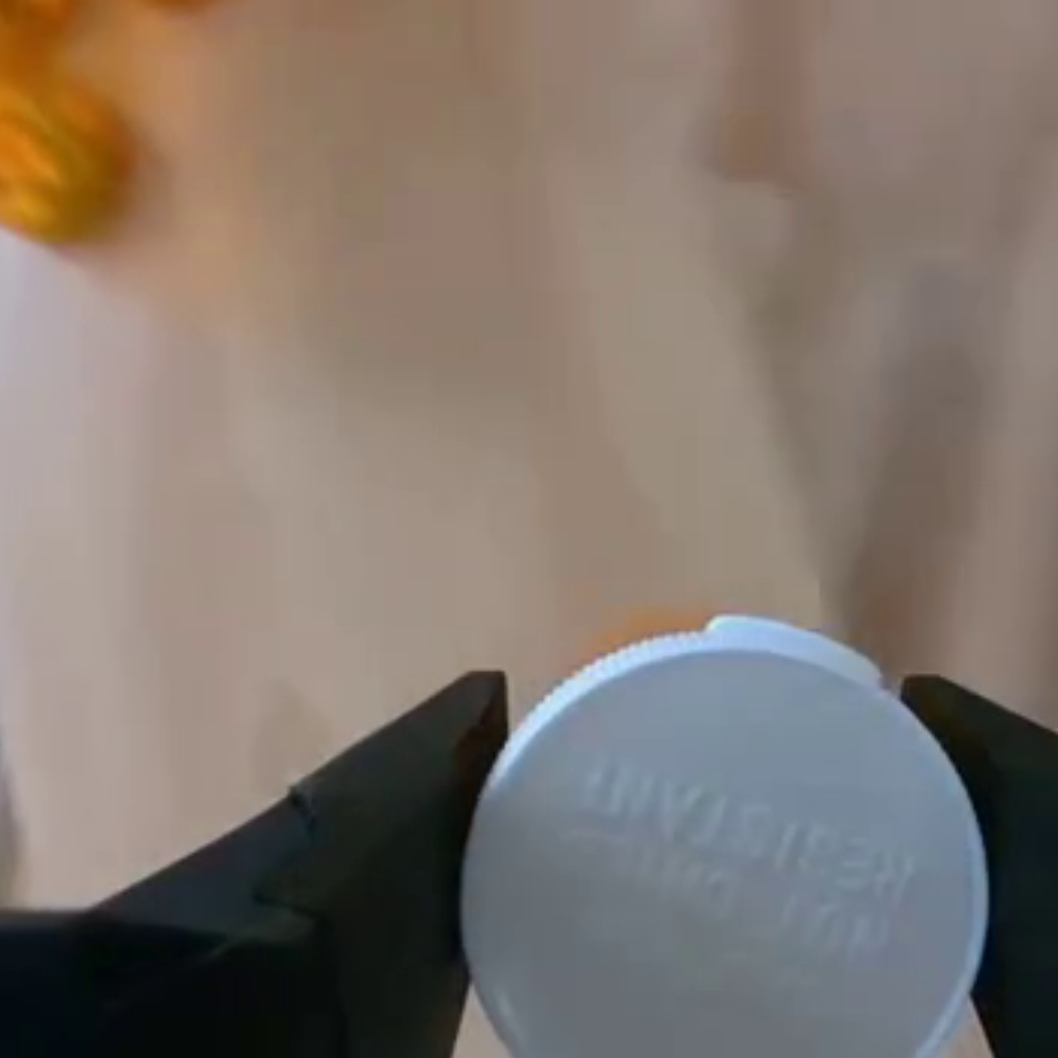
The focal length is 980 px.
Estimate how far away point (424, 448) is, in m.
0.225
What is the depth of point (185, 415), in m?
0.233
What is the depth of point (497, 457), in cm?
22.3
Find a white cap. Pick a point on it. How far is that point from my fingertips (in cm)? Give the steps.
Where the fingertips would meet: at (721, 723), depth ~ 11.0 cm
White cap: at (730, 872), depth ~ 7.8 cm
Forward = object depth - fingertip depth = 7.8 - 11.0 = -3.2 cm
Right of the fingertips ~ -0.2 cm
Down from the fingertips ~ 0.6 cm
Total distance = sqrt(forward**2 + right**2 + down**2) = sqrt((-3.2)**2 + (-0.2)**2 + 0.6**2) = 3.3 cm
